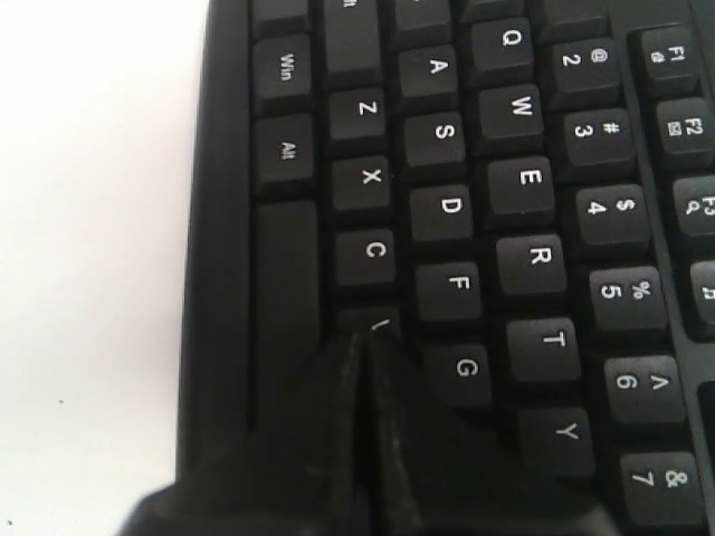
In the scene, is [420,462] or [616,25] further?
[616,25]

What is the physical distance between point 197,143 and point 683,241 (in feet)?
0.410

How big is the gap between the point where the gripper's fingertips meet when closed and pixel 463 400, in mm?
22

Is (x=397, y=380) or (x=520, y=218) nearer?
(x=397, y=380)

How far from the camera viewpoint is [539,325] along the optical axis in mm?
123

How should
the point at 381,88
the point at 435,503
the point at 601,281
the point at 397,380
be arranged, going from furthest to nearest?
the point at 381,88 → the point at 601,281 → the point at 397,380 → the point at 435,503

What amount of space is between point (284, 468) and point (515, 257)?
3.19 inches

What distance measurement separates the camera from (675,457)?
112mm

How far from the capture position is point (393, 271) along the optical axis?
0.428 ft

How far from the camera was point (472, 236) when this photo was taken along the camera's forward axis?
13.0cm

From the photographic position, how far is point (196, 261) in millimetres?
145

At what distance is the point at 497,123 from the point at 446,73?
1.9 cm

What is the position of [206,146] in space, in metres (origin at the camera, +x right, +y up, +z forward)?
(-0.042, 0.028, 0.153)

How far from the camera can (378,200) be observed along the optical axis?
0.446 feet

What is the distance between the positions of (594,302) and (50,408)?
0.474 feet

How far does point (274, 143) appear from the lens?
145mm

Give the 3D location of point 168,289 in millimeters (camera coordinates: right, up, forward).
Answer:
(-53, -12, 156)

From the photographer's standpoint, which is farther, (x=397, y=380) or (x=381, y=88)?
(x=381, y=88)

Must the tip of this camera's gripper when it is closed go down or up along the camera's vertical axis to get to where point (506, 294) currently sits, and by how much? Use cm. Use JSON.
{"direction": "up", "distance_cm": 2.3}

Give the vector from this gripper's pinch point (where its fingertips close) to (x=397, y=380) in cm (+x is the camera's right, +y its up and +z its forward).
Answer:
(0.5, 1.1, -2.8)

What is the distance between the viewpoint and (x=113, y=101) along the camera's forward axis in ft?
0.573

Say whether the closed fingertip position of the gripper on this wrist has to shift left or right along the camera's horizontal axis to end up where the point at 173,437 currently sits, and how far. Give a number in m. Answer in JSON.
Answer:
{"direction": "left", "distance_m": 0.050}

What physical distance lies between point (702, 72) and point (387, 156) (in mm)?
78

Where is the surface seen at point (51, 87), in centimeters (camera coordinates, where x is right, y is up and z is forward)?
(-9.8, 5.1, 18.0)

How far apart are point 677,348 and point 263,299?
94 millimetres

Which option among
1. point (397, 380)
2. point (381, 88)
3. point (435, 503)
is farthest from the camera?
point (381, 88)

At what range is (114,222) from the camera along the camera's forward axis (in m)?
0.164
